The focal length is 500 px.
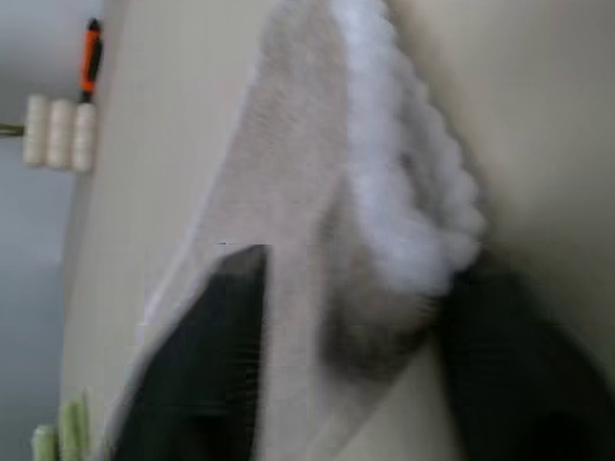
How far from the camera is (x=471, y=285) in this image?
7.1 centimetres

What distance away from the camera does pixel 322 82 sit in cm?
11.6

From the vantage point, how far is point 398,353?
8.0cm

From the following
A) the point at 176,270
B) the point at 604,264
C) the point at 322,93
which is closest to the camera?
the point at 604,264

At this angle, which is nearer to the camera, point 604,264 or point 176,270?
point 604,264

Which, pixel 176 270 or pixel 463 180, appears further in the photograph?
pixel 176 270

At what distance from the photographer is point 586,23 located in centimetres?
7.7

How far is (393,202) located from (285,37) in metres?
0.07

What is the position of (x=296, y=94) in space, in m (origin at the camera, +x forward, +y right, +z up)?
(0.129, -0.003, 0.035)

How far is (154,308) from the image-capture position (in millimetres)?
252

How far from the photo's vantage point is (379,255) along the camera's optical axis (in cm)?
7.5

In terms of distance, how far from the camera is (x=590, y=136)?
0.07m

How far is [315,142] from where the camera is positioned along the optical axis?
12.0cm

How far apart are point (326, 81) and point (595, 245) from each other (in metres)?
0.07

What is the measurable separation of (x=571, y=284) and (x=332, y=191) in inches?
2.01

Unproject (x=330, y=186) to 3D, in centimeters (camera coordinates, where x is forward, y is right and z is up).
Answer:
(11.1, 0.5, 1.0)

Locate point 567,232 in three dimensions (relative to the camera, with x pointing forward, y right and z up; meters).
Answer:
(0.076, 0.039, 0.000)

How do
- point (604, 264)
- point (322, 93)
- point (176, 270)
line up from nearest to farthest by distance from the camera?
1. point (604, 264)
2. point (322, 93)
3. point (176, 270)

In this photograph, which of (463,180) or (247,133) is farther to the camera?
(247,133)

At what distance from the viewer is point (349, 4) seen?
105 mm

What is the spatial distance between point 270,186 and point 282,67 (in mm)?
33

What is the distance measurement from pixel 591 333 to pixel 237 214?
114mm

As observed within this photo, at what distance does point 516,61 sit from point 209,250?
0.433 ft
